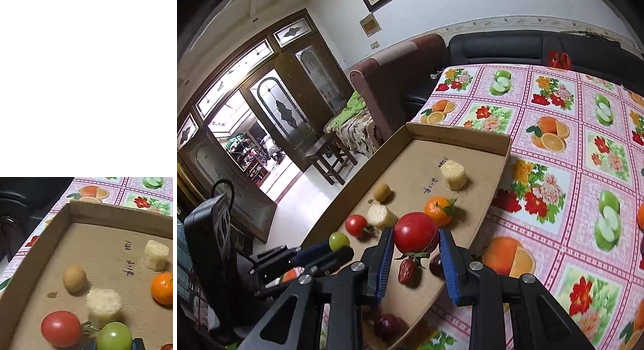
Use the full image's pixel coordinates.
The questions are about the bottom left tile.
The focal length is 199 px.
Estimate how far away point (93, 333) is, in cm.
18.7
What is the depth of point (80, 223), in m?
0.311
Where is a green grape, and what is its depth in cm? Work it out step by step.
Pixel: (114, 345)
Edge pixels: (96, 342), (131, 342)
Span in pixels = 131 - 96 = 35 px
True span ≈ 2.1 cm
Depth = focal length * true span / span in pixels = 199 * 2.1 / 35 = 11.9 cm
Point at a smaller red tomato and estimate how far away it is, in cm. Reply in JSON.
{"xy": [60, 329], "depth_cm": 15.8}
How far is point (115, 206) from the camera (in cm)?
28.5
